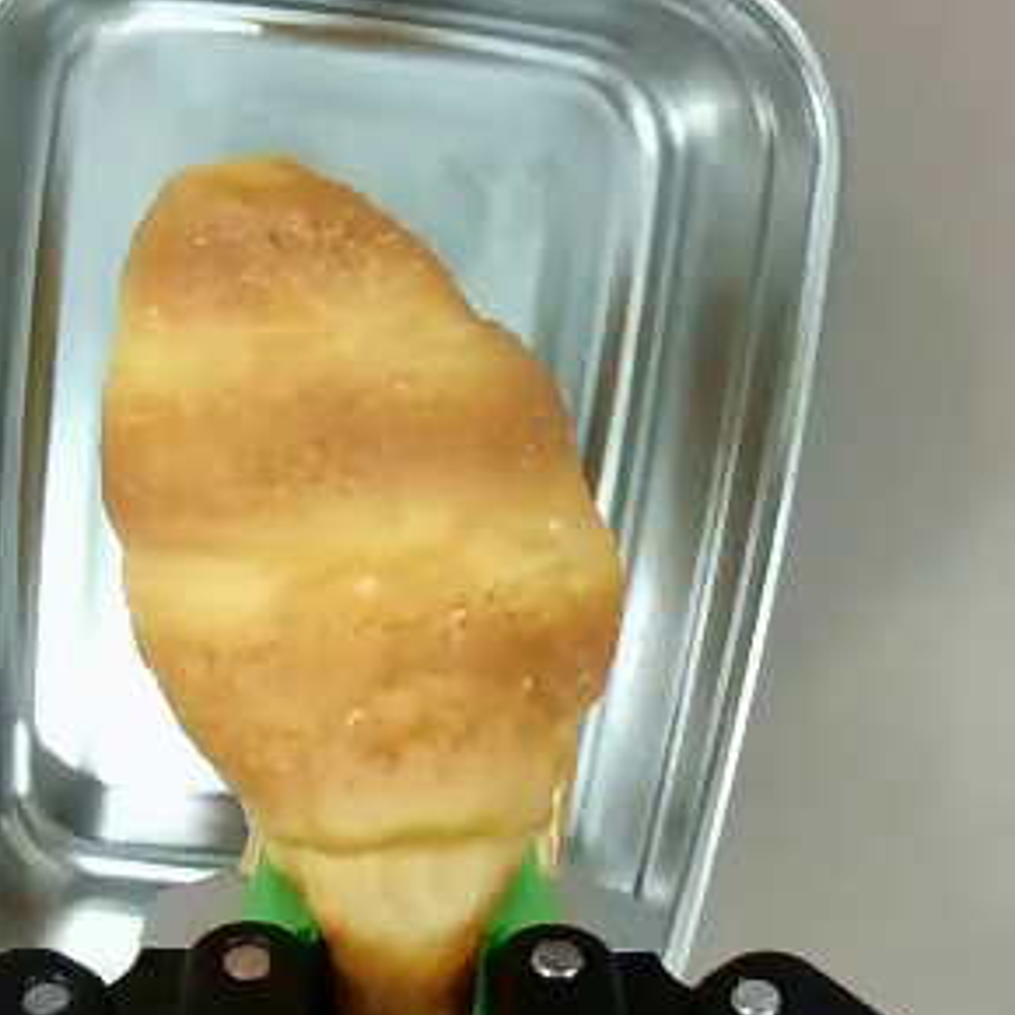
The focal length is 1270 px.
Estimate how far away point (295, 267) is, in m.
0.110
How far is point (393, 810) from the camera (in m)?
0.105
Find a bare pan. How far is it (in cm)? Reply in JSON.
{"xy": [687, 288], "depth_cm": 20.6}
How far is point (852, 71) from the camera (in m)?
0.217
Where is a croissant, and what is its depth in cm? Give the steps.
Pixel: (348, 551)
Endpoints: (218, 164), (494, 913)
Apparent span = √((494 − 218)² + (913 − 164)²) = 798 px
True span ≈ 7.3 cm
Depth = focal length × true span / apparent span = 1270 × 7.3 / 798 = 11.6 cm
